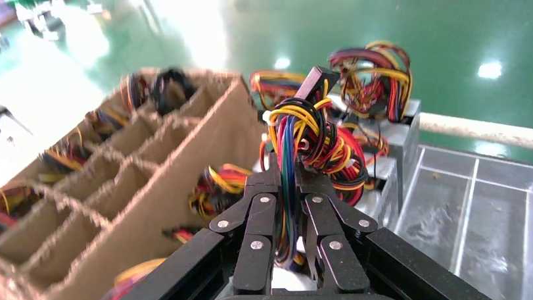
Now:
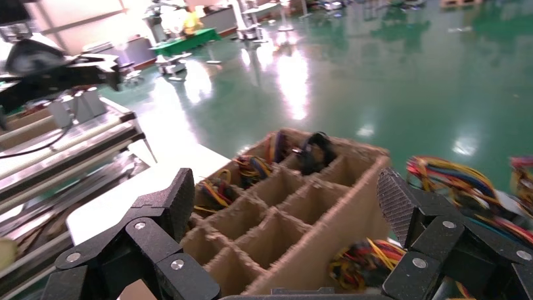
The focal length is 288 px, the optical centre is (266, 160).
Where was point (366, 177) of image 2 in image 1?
[216, 106]
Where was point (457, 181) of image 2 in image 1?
[290, 90]
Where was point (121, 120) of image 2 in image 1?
out of view
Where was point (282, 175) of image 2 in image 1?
[142, 120]
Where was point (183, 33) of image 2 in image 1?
out of view
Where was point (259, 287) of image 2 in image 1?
[98, 245]
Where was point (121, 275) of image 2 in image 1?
on the gripper
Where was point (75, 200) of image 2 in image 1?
out of view
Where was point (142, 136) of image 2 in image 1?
[7, 111]
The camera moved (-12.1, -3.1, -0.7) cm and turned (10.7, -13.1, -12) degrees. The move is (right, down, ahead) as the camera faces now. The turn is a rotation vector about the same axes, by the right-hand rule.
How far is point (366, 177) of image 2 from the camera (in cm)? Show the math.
Same point in image 1: (216, 106)
Lens distortion: small
Corrected for the turn = (216, 106) rotated by (-10.7, 13.1, 12) degrees = (289, 158)
Shift in x = 289 - 366 = -77 px
Pixels from centre = 289 - 266 = 23 px
Depth = (focal length · move right - pixels from centre · move ahead) / shift = (288 · (-12.1) - 23 · (-0.7)) / (-77) = (-3484.8 - (-16.1)) / (-77) = -3468.7 / (-77) = 45.0 cm
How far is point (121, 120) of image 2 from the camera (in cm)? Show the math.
Same point in image 1: out of view, so can't triangulate
Estimated depth ≈ 137.2 cm
